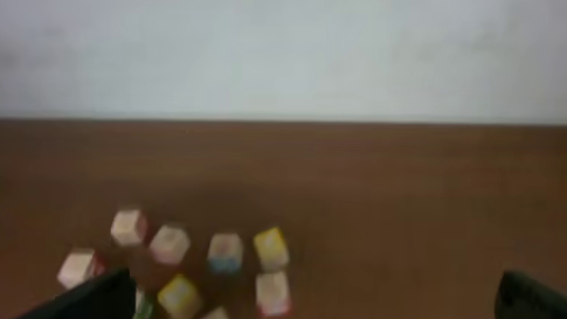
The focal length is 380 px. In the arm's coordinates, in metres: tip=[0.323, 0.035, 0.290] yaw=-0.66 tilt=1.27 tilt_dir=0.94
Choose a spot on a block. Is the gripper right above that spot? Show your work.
Block: at (170, 243)
Where the gripper would land: below the image
Error right in the image ≈ -0.196 m
Error up in the image ≈ 0.204 m
Image right, in the arm's axes = (cos(yaw), sin(yaw)) = (cos(-0.66), sin(-0.66)) = (0.790, -0.613)
Image up, in the arm's axes = (-sin(yaw), cos(yaw)) = (0.613, 0.790)
Move = error right * image right + error up * image up = -0.196 * (0.790, -0.613) + 0.204 * (0.613, 0.790) = (-0.030, 0.281) m
Target = tip + move = (0.323, 0.035) + (-0.030, 0.281) = (0.293, 0.316) m
Length of the move = sqrt((-0.030)^2 + 0.281^2) = 0.283 m
Lined up (within 0.02 m)? 0.283 >= 0.02, so no
